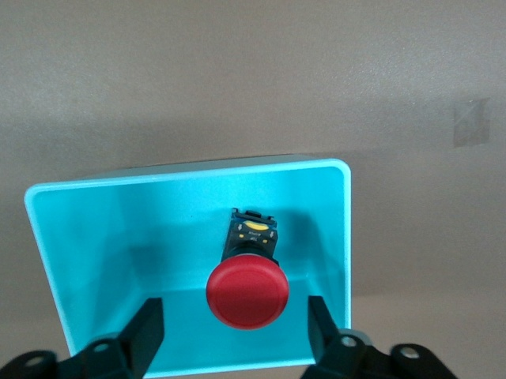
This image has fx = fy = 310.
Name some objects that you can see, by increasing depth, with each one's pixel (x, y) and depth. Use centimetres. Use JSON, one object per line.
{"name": "red push button", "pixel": [244, 291], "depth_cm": 13.7}
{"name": "blue plastic bin", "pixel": [109, 243], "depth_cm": 18.9}

